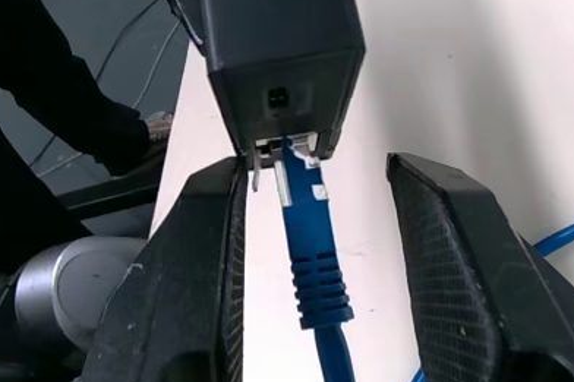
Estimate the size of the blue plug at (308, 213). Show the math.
Actual size ~ 3.1 cm
Edge pixels: (297, 152), (328, 325)
Size in the image = sqrt((328 - 297)**2 + (325 - 152)**2) = 176 px
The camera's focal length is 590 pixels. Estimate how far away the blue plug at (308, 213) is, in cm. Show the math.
Depth = focal length * actual size / size in the image = 590 * 3.1 / 176 = 10.4 cm
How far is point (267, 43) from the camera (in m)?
0.08
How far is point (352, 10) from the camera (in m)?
0.08
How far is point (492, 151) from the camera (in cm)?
22.4
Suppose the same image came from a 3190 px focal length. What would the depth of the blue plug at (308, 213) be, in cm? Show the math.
Depth = focal length * actual size / size in the image = 3190 * 3.1 / 176 = 56.2 cm
